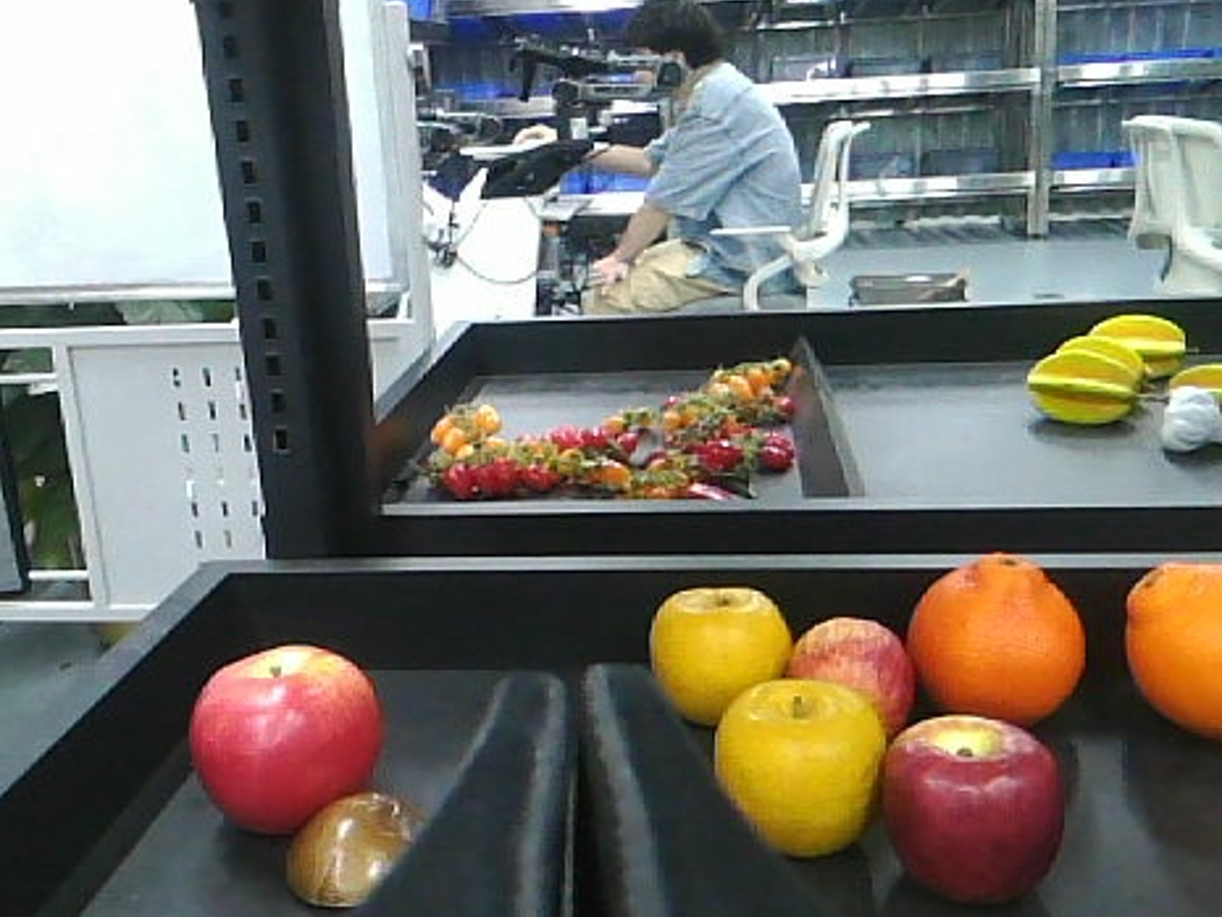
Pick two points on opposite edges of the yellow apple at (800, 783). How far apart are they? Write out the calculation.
Real size ≈ 8.3 cm
Edge pixels: (800, 679), (800, 855)
Size in the image = 855 - 679 = 176 px
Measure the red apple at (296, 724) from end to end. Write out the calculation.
Real size ≈ 9.3 cm
Edge pixels: (204, 782), (369, 680)
Size in the image = sqrt((369 - 204)^2 + (782 - 680)^2) = 194 px
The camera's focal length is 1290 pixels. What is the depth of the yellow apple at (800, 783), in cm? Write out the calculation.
Depth = focal length * real size / size in the image = 1290 * 8.3 / 176 = 60.8 cm
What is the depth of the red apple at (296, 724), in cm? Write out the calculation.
Depth = focal length * real size / size in the image = 1290 * 9.3 / 194 = 61.8 cm
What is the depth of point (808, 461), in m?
1.201
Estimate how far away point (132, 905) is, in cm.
61.8
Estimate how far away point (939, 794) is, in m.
0.573
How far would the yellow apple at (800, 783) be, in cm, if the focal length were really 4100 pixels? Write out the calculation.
Depth = focal length * real size / size in the image = 4100 * 8.3 / 176 = 193.4 cm
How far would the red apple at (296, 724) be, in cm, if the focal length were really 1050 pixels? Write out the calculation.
Depth = focal length * real size / size in the image = 1050 * 9.3 / 194 = 50.3 cm
